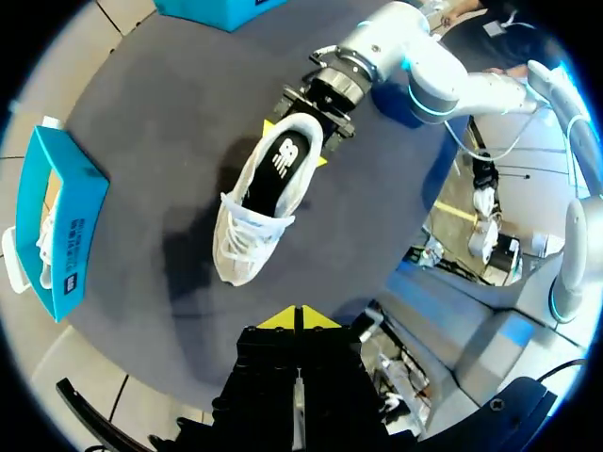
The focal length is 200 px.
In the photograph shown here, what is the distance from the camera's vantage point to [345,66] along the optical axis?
7.53 inches

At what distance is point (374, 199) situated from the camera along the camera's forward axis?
39.0 centimetres

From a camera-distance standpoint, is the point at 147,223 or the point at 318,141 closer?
the point at 318,141

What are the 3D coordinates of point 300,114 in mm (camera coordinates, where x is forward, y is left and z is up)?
(219, 0, 145)

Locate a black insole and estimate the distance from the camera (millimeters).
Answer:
(284,168), 303 millimeters

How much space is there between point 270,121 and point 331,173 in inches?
5.83

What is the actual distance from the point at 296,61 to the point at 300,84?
0.062 meters

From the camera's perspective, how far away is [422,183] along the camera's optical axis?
0.412 m

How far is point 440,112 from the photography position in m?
0.243

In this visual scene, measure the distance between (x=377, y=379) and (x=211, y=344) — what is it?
7.532 ft

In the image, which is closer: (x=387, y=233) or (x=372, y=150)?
(x=372, y=150)

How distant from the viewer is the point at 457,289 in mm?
524

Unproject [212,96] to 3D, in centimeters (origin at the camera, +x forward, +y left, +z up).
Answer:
(28.1, 16.2, 24.8)

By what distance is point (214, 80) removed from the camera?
273mm

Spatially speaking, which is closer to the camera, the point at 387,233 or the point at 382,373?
the point at 387,233

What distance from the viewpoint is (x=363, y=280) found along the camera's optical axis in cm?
42.3

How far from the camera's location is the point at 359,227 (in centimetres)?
39.4

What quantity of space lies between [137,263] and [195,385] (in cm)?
40.5
